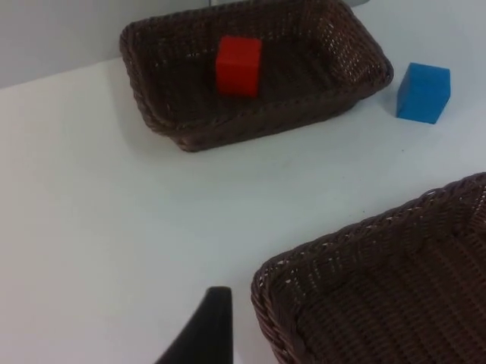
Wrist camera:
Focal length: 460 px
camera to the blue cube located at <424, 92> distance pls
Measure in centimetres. The range from the camera to the blue cube located at <424, 92> is 55.2 cm.
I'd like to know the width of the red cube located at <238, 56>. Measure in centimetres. The physical width of the red cube located at <238, 56> comes out to 4.9 cm.
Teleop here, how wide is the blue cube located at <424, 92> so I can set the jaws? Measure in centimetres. The blue cube located at <424, 92> measures 6.3 cm across.
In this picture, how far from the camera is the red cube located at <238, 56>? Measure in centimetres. Looking through the camera, the red cube located at <238, 56> is about 54.4 cm away.
